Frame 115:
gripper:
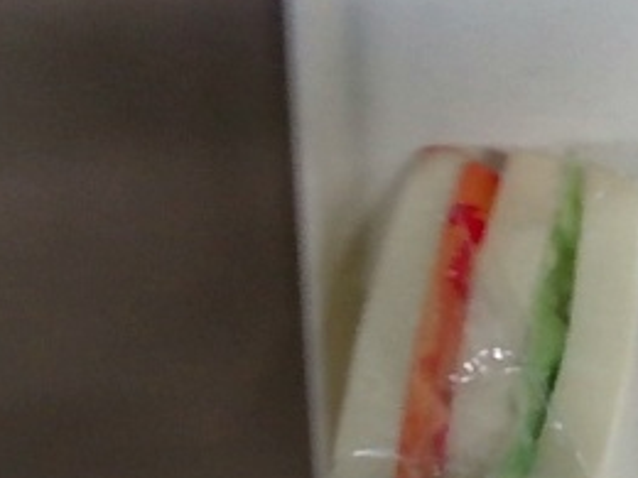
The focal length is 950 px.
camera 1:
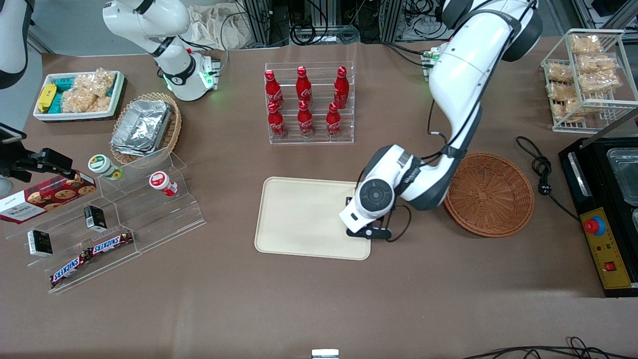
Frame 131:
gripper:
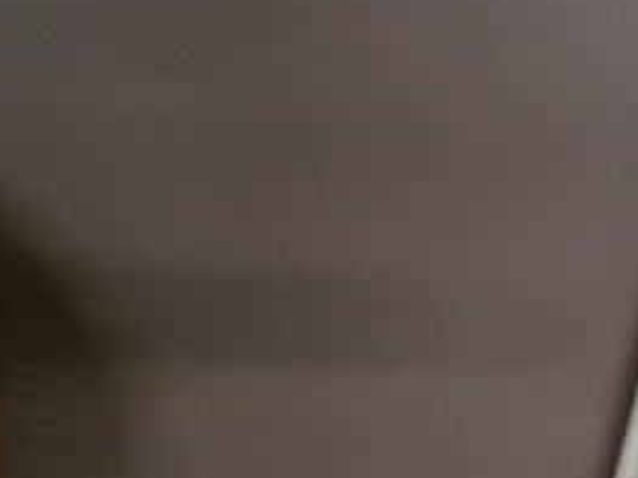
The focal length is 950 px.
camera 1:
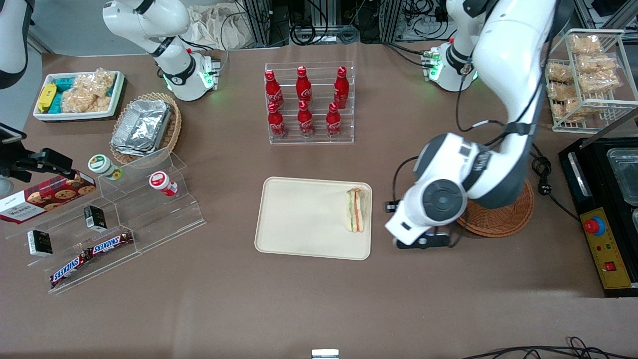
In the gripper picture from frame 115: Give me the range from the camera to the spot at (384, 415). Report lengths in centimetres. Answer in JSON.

{"estimate_cm": 16.1}

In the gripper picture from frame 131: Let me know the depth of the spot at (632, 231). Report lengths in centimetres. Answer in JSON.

{"estimate_cm": 32.8}

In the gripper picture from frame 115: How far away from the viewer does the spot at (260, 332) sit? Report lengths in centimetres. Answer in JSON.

{"estimate_cm": 21.8}

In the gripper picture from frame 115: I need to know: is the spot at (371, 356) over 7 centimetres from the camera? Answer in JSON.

{"estimate": true}

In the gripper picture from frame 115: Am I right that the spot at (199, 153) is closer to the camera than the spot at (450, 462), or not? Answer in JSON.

{"estimate": false}

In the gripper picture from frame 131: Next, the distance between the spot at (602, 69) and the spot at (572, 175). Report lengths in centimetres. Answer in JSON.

{"estimate_cm": 3.7}

